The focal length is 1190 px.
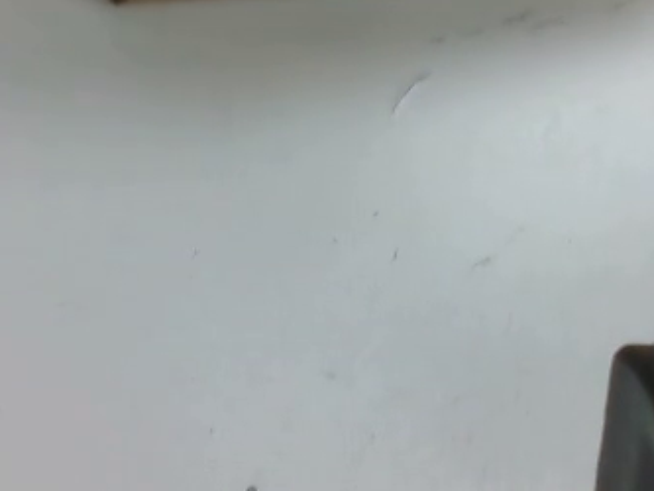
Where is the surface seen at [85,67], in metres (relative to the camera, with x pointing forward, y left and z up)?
(0.394, 0.081, 0.060)

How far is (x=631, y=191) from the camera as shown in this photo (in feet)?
1.501

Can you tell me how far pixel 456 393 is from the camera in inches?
15.89

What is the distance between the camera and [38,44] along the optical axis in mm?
391

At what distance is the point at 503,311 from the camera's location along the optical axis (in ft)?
1.380

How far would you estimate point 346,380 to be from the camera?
39.1 cm

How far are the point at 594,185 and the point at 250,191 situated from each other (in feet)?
0.445

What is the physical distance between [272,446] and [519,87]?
17.3cm

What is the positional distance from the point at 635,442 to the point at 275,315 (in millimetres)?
287

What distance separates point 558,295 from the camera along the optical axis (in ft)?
1.413

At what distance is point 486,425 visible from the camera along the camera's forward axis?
404mm

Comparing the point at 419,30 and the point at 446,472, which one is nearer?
the point at 446,472

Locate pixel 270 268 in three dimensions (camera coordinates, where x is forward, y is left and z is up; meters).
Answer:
(0.394, 0.019, -0.008)

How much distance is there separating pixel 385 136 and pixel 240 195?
2.43 inches

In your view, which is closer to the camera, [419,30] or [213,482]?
[213,482]

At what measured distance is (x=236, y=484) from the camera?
0.367 m

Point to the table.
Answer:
[499,346]
